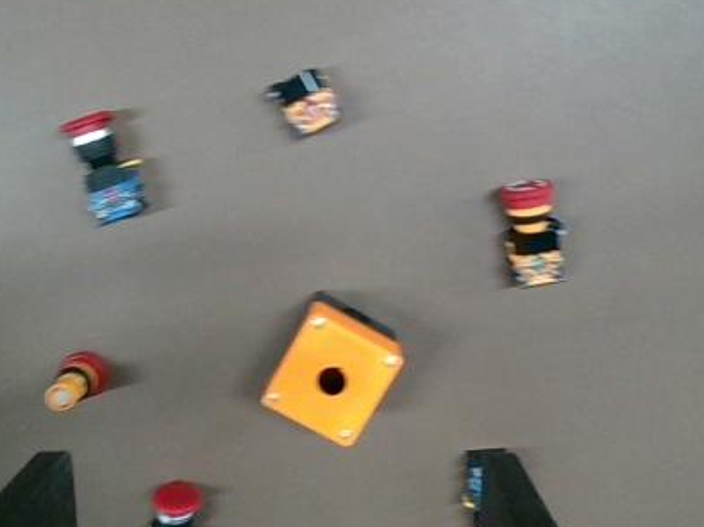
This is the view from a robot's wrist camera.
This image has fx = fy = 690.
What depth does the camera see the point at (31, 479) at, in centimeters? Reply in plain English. Roughly 13.3 centimetres.
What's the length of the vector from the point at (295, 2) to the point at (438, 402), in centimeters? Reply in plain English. Approximately 32.7 centimetres.
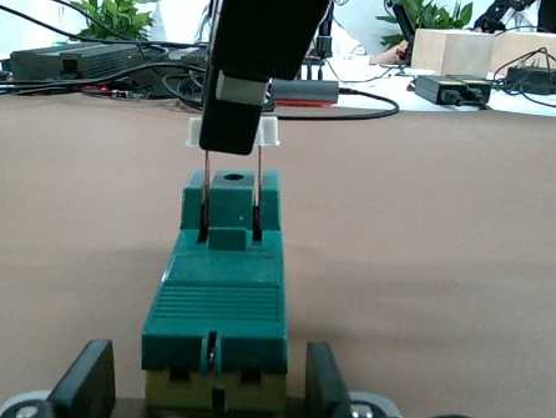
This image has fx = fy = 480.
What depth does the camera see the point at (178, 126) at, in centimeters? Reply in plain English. Roughly 50.5 centimetres.
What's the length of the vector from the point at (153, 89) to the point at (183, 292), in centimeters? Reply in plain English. Approximately 55.6 centimetres.
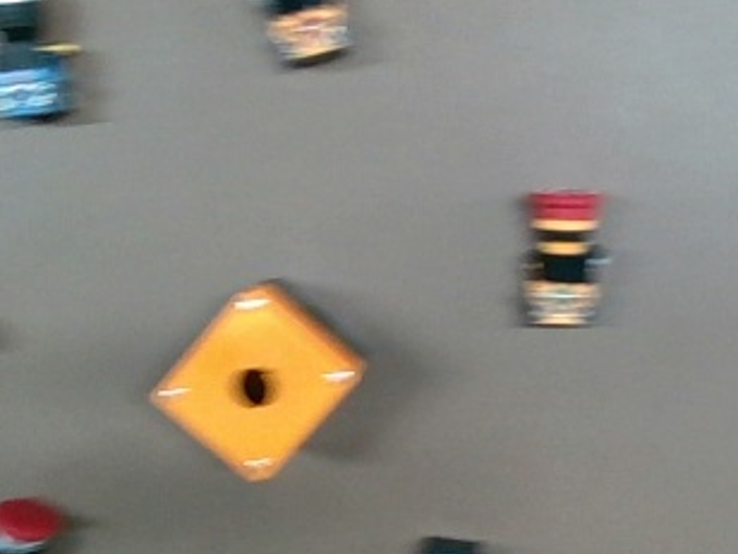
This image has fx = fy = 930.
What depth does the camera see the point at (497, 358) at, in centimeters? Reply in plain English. Roughly 54.1 centimetres.
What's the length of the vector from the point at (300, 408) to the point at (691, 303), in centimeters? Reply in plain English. Approximately 23.1 centimetres.
